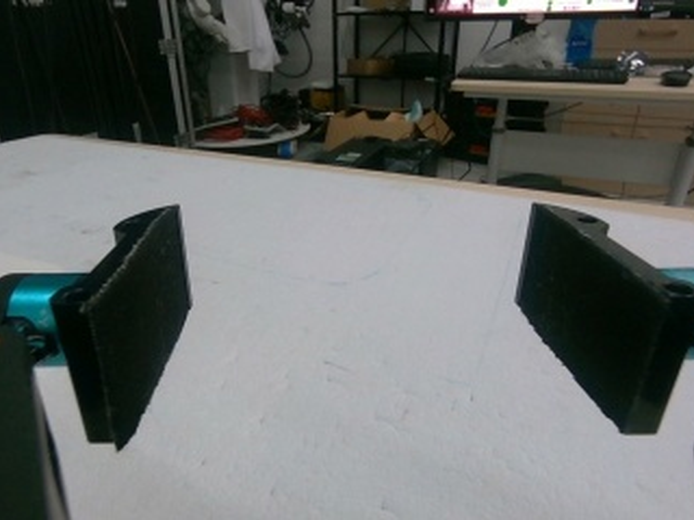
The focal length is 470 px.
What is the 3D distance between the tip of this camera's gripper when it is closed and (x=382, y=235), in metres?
0.237

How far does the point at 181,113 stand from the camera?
2352mm

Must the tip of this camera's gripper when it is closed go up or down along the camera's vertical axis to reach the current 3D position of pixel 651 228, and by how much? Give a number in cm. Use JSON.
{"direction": "up", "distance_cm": 2.9}

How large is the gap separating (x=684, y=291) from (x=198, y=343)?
0.669 feet

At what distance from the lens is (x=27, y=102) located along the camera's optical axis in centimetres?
161.0

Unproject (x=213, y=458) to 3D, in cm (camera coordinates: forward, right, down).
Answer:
(17.2, -5.0, 7.4)

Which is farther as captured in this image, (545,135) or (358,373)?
(545,135)

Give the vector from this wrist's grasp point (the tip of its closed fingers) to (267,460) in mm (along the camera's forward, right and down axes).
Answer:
(60, -31, 68)

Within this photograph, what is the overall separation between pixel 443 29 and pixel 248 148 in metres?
1.327

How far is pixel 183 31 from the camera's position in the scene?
2613mm

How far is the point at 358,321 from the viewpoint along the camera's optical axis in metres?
0.252

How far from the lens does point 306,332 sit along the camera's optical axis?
0.794 ft

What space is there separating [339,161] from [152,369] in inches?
64.45

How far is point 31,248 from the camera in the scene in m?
0.326

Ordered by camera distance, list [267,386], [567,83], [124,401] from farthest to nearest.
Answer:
[567,83] > [267,386] > [124,401]

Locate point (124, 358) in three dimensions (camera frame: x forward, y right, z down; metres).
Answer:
(0.079, -0.039, 0.017)

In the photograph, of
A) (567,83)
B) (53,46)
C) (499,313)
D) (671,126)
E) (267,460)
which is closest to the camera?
(267,460)

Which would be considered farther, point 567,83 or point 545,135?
point 545,135

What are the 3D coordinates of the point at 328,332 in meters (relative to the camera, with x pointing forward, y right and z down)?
(0.242, -0.010, 0.037)

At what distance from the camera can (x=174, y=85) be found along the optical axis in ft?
7.399

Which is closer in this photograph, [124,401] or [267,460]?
[124,401]

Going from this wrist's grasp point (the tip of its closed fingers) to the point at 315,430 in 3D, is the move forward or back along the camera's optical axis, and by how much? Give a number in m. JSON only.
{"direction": "forward", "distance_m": 0.073}

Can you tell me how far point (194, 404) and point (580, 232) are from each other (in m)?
0.163

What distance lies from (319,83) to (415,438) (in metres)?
3.511

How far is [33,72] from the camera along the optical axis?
1.571m

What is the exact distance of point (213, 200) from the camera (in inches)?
16.21

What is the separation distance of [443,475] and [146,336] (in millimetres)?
124
